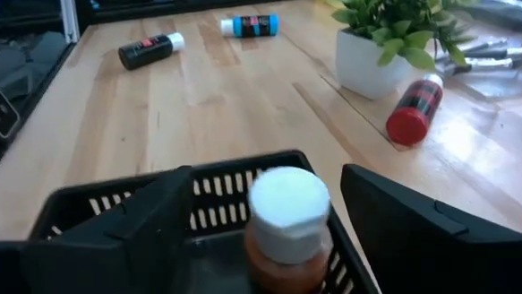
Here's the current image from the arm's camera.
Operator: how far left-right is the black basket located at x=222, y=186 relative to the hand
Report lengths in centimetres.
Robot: Left 3cm.
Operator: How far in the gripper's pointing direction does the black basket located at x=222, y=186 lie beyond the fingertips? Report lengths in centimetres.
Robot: 7cm.
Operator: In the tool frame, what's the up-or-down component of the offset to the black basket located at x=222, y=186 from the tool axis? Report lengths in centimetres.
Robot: Down 5cm.
